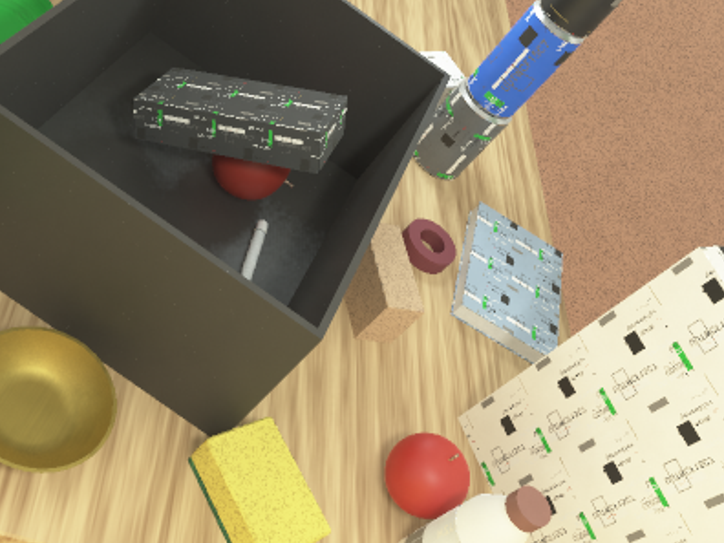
So how far away from us is the point at column 6, row 229 in this picture?
Answer:
60.2 cm
Hey, which is nearer the camera, the point at column 194, row 216 or the point at column 212, row 505?
Answer:
The point at column 212, row 505
please estimate depth for the point at column 8, row 489
Answer:
56.9 cm
What's the distance to the point at column 77, row 276 from the camera position?
Answer:
61.0 cm
How far is the point at column 525, row 255 from where the picture was taken?
Answer:
103.0 cm
Tell me the distance from the viewpoint to the point at column 159, row 238.
Answer:
56.0 cm
